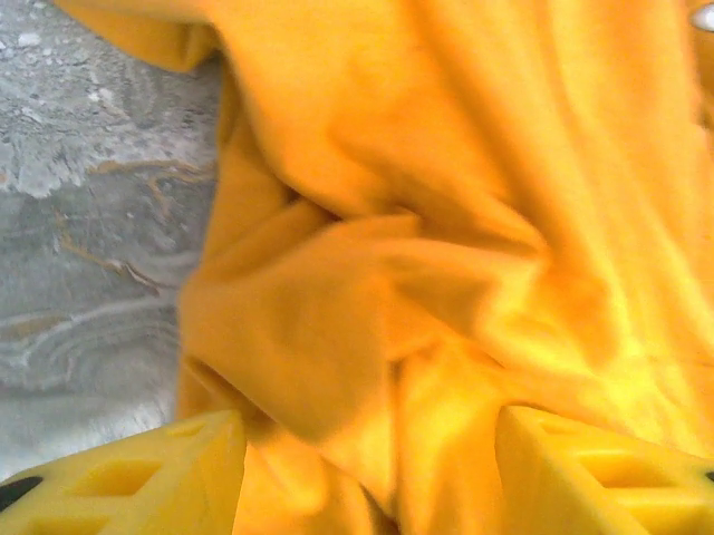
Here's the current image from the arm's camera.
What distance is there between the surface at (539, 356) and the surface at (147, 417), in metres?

0.11 m

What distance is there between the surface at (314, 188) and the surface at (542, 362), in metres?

0.07 m

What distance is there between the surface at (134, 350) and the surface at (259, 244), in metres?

0.05 m

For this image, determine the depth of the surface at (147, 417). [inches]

5 in

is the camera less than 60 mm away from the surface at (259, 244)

No

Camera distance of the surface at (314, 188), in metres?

0.11 m

